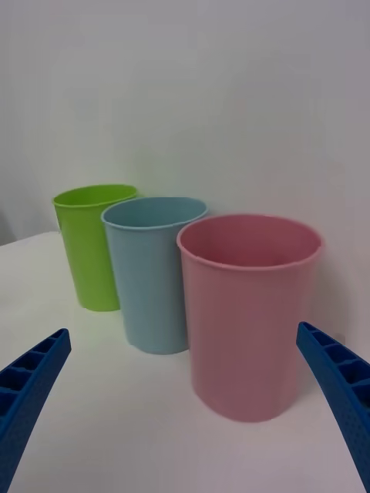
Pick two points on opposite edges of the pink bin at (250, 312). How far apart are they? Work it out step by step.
Real span ≈ 26.4 cm
Edge pixels: (221, 414), (254, 215)
Apparent span = √((254 - 221)² + (414 - 215)²) = 202 px
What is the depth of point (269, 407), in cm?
36.8
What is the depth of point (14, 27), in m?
0.776
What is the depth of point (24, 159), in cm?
103.1
